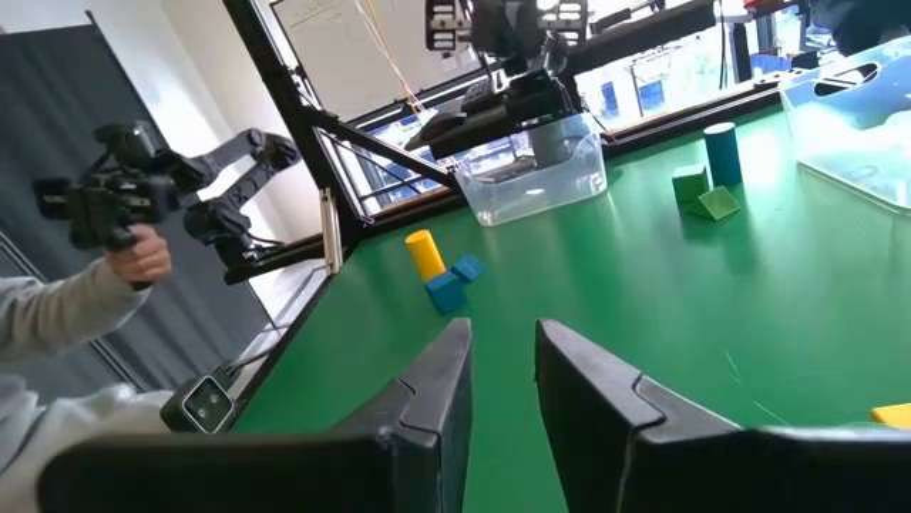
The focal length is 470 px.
The gripper must shift which way to line up with the yellow cylinder near (x=429, y=261), left or right? Left.
What is the remaining forward travel for the fingers to reach the yellow cylinder near (x=429, y=261)? Use centimetres. ~40.7 cm.
